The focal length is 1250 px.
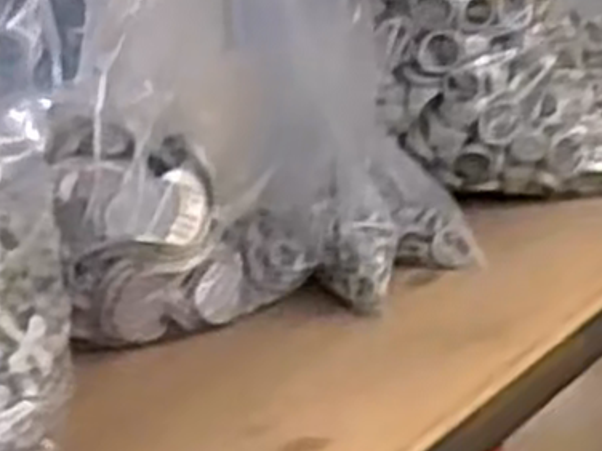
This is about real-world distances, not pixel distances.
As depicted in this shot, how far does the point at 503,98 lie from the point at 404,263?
0.452 ft

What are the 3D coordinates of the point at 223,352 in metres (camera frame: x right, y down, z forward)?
(-0.040, 0.065, 0.633)

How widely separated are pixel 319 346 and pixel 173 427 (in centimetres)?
10.8

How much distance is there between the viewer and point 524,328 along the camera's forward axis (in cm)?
63.2

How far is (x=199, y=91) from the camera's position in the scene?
27.62 inches

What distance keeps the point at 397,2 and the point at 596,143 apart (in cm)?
15.3

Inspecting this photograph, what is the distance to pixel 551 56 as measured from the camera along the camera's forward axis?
79.6 centimetres

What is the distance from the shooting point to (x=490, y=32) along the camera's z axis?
773mm

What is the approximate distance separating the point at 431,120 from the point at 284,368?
22.9 centimetres

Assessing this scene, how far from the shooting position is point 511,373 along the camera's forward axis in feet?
1.931

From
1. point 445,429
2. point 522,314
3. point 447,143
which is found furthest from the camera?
point 447,143

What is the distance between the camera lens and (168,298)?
2.068 feet

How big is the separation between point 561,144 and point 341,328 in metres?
0.218

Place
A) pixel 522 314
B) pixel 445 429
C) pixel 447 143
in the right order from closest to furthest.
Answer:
1. pixel 445 429
2. pixel 522 314
3. pixel 447 143

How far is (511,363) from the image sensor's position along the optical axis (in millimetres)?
596

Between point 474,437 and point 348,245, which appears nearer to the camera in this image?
point 474,437

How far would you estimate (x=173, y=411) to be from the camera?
0.568 meters

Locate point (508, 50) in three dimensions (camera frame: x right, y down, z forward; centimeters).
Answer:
(12.6, -10.7, 78.0)

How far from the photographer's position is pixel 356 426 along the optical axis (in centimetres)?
53.9

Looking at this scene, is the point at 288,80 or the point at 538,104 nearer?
the point at 288,80

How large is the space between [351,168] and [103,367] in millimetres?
167

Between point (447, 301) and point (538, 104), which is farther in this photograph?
point (538, 104)

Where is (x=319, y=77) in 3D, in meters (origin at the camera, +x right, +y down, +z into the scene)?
(0.009, -0.078, 0.663)
